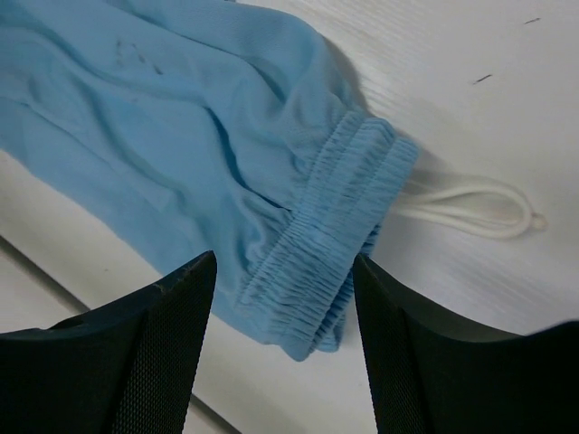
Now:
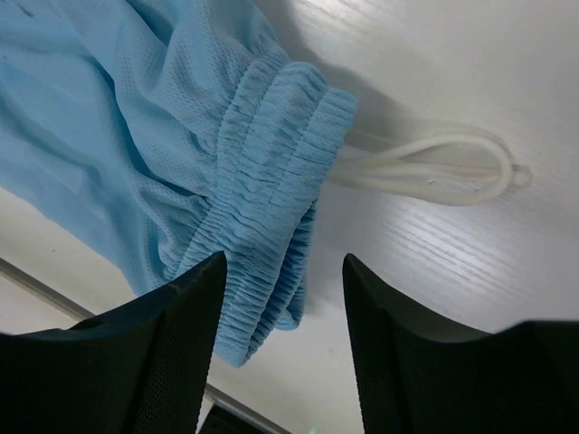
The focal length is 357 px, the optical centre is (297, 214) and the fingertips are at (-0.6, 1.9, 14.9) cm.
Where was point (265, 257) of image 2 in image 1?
[337, 259]
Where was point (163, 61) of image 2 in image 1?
[283, 104]
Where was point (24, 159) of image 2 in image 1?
[118, 180]
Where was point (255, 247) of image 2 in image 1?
[329, 251]
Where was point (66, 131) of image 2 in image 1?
[164, 160]
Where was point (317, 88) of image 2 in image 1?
[391, 135]
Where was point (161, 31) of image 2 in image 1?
[273, 89]
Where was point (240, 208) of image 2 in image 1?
[321, 218]
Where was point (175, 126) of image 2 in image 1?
[279, 152]
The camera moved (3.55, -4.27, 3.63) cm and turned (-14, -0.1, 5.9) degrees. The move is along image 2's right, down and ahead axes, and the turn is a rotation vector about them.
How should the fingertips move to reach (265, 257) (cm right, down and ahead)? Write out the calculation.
Match in image 1: (337, 259)
Lens distortion: small
Without the rotation = (337, 259) rotated by (14, 0.1, -5.9) degrees = (338, 167)
Parallax in y = 167 - 257 = -90 px
Pixels from centre = 167 - 214 = -47 px
Depth = (focal length * move down - pixels from centre * move ahead) / parallax = (357 * (-4.27) - (-47) * 3.63) / (-90) = (-1524.39 - (-170.61)) / (-90) = -1353.78 / (-90) = 15.0 cm
Right of the camera = (x - centre x) * depth / focal length = (265 - 297) * 15.0 / 357 = -1.3 cm
Down from the camera = (y - centre y) * depth / focal length = (257 - 214) * 15.0 / 357 = 1.8 cm
From the fingertips = (right, down, depth) - fingertips = (-1.3, 1.8, 15.0) - (-0.6, 1.9, 14.9) = (-0.7, -0.1, 0.1) cm
Is that point where the fingertips would close? yes
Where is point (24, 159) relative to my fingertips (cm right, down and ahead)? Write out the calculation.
Match in image 1: (118, 180)
Lens distortion: small
Without the rotation = (118, 180) rotated by (14, 0.1, -5.9) degrees = (103, 108)
Parallax in x = 103 - 24 = 79 px
Pixels from centre = 103 - 297 = -194 px
Depth = (focal length * move right - pixels from centre * move ahead) / parallax = (357 * 3.55 - (-194) * 3.63) / 79 = (1267.35 - (-704.22)) / 79 = 1971.57 / 79 = 25.0 cm
Right of the camera ~ -19.5 cm
Down from the camera ~ -3.9 cm
From the fingertips = (right, down, depth) - fingertips = (-19.5, -3.9, 25.0) - (-0.6, 1.9, 14.9) = (-18.9, -5.8, 10.1) cm
Is that point where the fingertips would close? no
